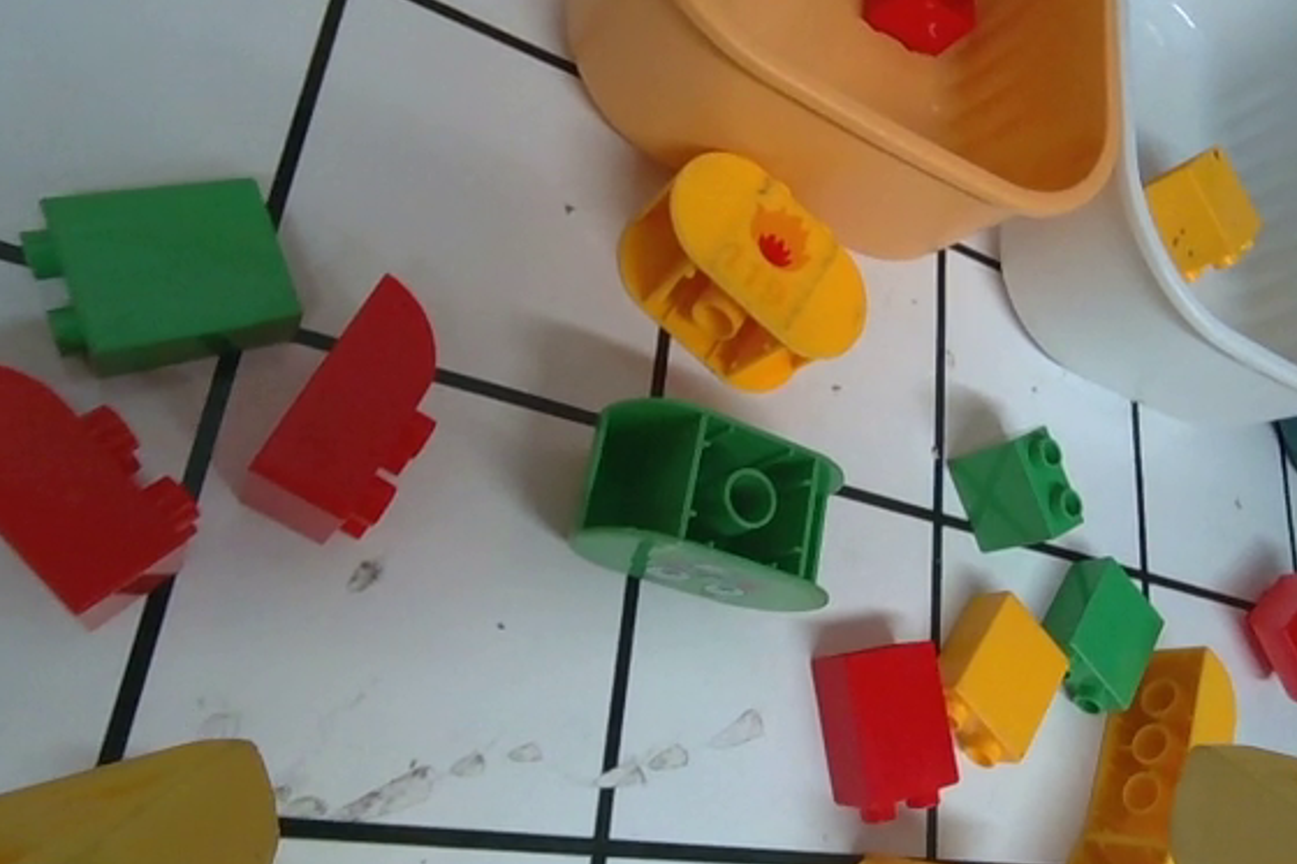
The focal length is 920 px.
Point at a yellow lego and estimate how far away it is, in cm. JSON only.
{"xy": [730, 265], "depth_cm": 22.7}
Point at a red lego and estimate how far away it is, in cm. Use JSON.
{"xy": [355, 425], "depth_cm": 17.2}
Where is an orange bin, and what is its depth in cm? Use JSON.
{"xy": [721, 38], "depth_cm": 19.9}
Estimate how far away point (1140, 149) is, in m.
0.392
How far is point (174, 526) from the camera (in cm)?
15.4
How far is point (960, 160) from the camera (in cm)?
22.6
